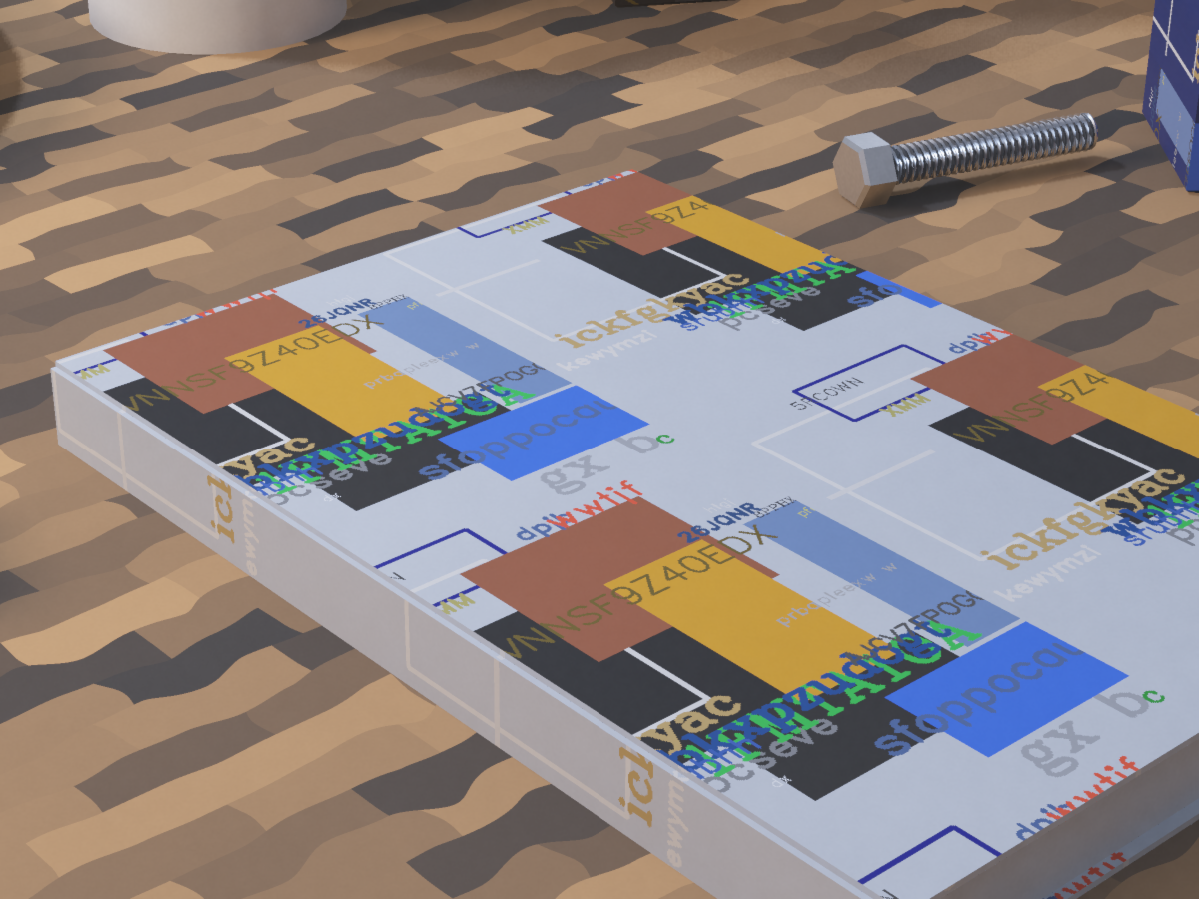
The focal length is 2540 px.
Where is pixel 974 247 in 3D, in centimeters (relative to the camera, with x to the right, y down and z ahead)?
(7.1, -3.8, 48.2)

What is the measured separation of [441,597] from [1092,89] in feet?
0.887

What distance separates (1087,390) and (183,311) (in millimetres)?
162

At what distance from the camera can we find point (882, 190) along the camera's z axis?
49.5cm

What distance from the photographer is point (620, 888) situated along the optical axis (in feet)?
1.020

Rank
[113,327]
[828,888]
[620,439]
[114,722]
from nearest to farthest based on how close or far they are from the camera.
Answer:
[828,888]
[114,722]
[620,439]
[113,327]

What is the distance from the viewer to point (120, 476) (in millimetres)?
396

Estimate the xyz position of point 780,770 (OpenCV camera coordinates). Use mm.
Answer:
(22, 39, 308)

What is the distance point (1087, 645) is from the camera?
333 mm

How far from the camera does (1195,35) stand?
49.8cm

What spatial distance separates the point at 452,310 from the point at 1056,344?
108 mm

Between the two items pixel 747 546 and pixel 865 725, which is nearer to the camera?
pixel 865 725

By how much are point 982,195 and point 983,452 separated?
0.448 feet

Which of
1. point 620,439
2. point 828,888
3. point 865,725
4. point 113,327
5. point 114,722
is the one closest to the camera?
point 828,888

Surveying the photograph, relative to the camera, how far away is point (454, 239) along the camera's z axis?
446 millimetres

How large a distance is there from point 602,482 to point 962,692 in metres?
0.071

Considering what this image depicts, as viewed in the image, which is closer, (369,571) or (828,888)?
(828,888)

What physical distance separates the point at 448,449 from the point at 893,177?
150mm

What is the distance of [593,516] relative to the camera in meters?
0.361

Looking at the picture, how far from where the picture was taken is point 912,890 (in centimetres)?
28.7

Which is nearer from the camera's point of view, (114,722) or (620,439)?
(114,722)

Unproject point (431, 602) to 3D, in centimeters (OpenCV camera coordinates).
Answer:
(-2.3, 2.1, 34.0)

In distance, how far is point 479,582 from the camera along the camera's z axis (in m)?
0.345
